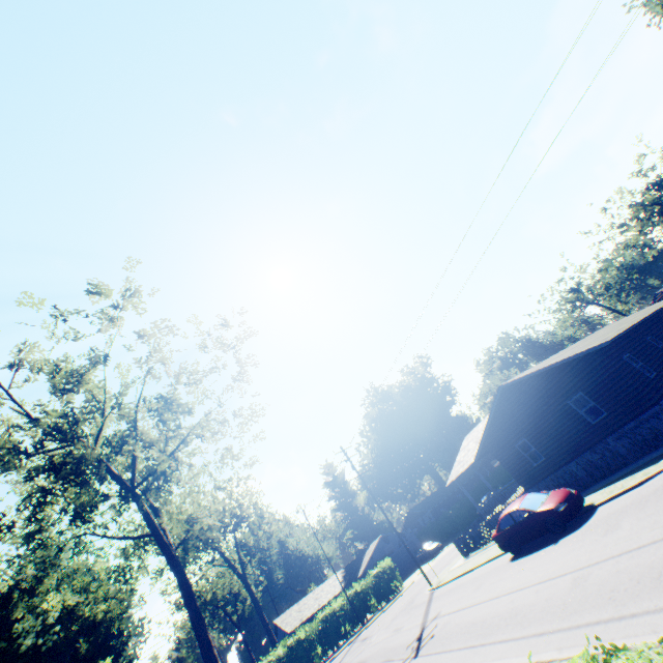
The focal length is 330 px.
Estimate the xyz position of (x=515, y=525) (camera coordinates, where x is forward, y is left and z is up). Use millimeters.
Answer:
(15633, -8671, -9160)

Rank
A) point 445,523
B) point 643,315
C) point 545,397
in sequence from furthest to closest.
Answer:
point 445,523 > point 643,315 > point 545,397

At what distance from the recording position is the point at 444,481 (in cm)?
7638

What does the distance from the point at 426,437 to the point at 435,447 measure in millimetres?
4684

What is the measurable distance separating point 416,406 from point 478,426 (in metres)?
46.1

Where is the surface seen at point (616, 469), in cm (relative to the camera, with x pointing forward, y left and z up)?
(1580, -1361, -659)

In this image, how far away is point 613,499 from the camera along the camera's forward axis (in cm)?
1303

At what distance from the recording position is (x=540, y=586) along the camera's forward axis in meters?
10.7

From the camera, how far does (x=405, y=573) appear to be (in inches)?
1815

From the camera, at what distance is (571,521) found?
47.4 ft

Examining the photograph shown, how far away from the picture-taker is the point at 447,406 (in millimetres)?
71250

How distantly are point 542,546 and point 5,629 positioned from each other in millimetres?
62256

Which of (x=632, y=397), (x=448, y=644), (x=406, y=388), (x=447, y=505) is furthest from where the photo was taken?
(x=406, y=388)

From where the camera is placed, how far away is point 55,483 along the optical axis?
1894cm

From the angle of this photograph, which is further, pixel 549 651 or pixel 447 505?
pixel 447 505

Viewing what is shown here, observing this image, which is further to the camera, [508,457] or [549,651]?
[508,457]

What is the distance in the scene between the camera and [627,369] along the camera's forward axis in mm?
17797

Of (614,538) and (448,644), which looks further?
(448,644)

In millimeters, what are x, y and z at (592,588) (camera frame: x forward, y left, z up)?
(8367, -6576, -6498)

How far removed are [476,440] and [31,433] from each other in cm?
2959

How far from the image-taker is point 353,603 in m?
33.7

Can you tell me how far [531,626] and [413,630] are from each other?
1131cm

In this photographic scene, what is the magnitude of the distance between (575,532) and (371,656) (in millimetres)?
14266
